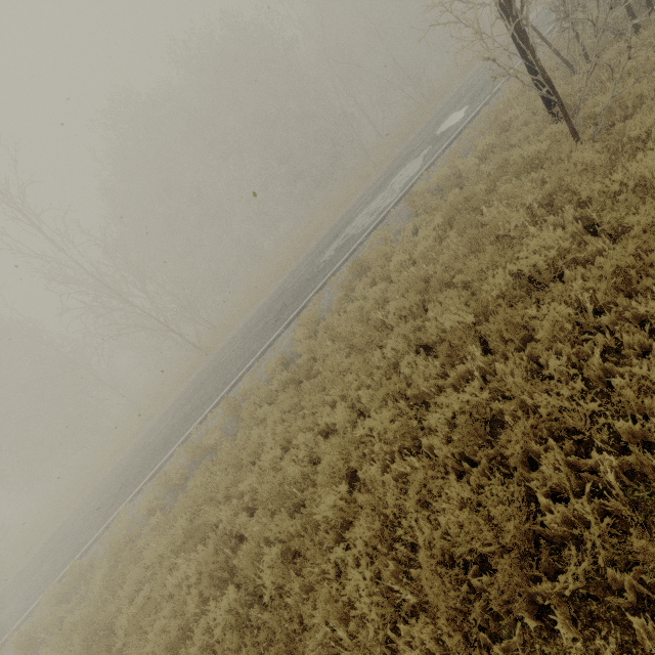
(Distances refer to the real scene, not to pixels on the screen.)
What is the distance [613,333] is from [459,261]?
127 inches

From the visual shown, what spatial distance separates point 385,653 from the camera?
3.45 metres

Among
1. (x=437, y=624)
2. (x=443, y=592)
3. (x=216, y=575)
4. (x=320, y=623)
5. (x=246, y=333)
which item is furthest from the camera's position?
(x=246, y=333)

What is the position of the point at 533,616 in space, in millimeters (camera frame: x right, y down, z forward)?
(1782, 2498, 2830)

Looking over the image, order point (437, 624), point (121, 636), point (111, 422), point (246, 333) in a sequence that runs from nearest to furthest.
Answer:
1. point (437, 624)
2. point (121, 636)
3. point (246, 333)
4. point (111, 422)

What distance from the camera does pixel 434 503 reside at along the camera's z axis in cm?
364

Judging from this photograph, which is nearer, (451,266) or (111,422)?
(451,266)

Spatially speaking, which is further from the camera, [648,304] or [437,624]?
[648,304]

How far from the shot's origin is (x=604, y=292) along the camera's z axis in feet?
12.8

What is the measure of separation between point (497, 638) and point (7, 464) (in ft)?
114

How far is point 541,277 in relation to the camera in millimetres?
5129

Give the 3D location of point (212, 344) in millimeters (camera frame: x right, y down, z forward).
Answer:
(-7734, 1134, 22000)

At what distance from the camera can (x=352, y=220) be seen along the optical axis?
16.4 m

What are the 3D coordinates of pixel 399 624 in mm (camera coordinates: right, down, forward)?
(740, 3048, 3357)

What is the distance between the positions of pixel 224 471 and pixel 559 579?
6.91 metres

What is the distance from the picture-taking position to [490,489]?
3670 mm

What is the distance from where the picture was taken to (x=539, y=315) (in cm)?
437

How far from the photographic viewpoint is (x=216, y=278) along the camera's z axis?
32.2 meters

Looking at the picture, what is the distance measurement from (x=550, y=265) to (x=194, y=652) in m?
7.70

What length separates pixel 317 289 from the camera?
1315 cm

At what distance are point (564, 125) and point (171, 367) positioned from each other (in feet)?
93.8

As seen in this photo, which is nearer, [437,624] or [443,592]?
[437,624]
